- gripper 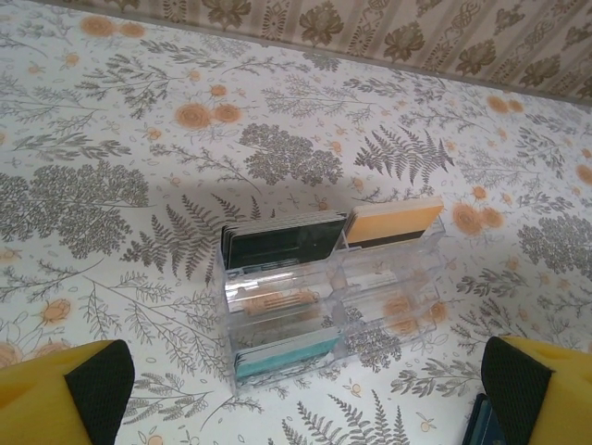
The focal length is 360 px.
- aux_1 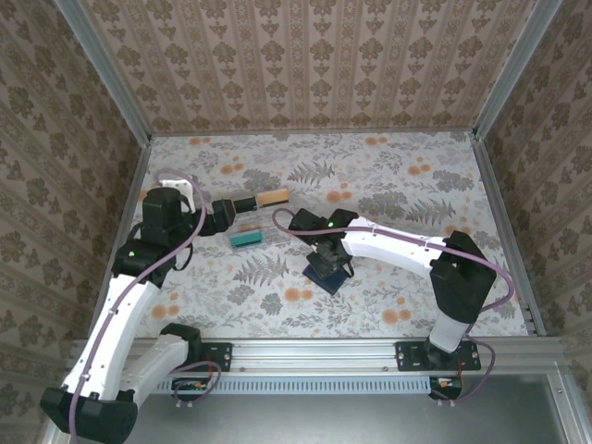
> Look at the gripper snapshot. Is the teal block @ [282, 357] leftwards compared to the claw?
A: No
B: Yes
B
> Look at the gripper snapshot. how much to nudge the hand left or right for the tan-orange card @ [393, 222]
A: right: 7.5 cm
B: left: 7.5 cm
A
